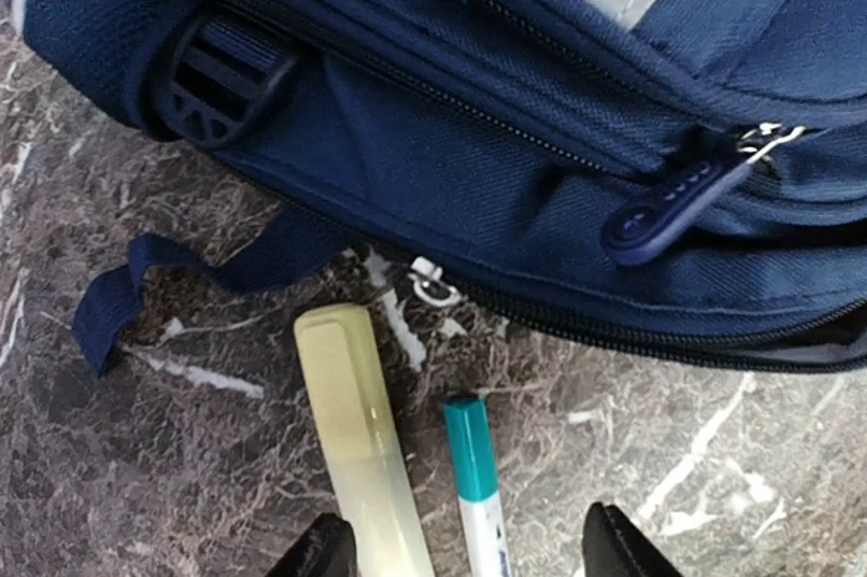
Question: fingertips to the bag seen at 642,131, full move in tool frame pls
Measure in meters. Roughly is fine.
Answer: 0.03m right, 0.07m up, 0.02m forward

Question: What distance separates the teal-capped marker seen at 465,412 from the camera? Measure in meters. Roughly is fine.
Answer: around 0.14m

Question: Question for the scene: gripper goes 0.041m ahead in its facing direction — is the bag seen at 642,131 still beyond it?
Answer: no

